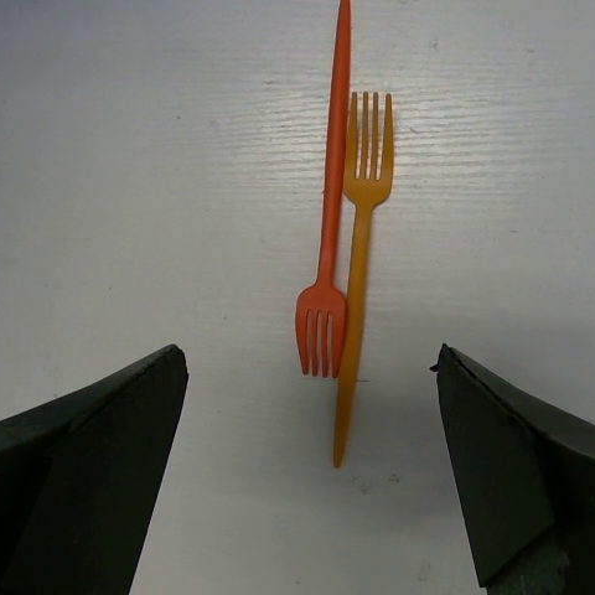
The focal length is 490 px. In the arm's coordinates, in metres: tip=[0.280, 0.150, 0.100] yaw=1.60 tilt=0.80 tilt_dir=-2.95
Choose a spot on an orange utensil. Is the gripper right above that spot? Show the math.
Orange utensil: at (321, 303)
Spot straight below the gripper: (346, 324)
Offset right in the image: about -0.012 m
Offset up in the image: about 0.010 m
Image right, in the arm's axes = (cos(yaw), sin(yaw)) = (cos(1.60), sin(1.60)) = (-0.029, 1.000)
Image up, in the arm's axes = (-sin(yaw), cos(yaw)) = (-1.000, -0.029)
Move = offset right * image right + offset up * image up = -0.012 * (-0.029, 1.000) + 0.010 * (-1.000, -0.029) = (-0.010, -0.012) m
Target = tip + move = (0.280, 0.150) + (-0.010, -0.012) = (0.270, 0.138) m
Length of the move = sqrt((-0.010)^2 + (-0.012)^2) = 0.016 m
Lined up (within 0.02 m)? 0.016 < 0.02, so yes
